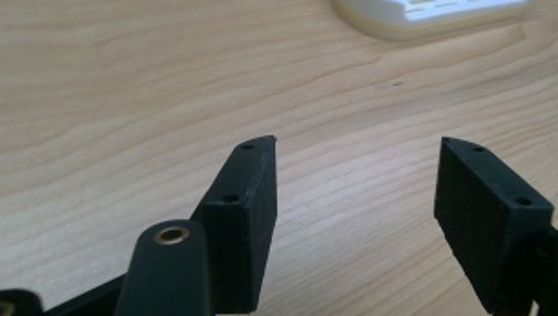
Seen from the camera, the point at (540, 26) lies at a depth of eleven inches.
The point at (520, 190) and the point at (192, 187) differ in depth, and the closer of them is the point at (520, 190).
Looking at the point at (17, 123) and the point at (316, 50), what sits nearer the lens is the point at (17, 123).
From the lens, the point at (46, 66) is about seven inches away.
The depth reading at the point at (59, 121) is six inches.
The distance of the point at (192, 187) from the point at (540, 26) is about eleven inches.
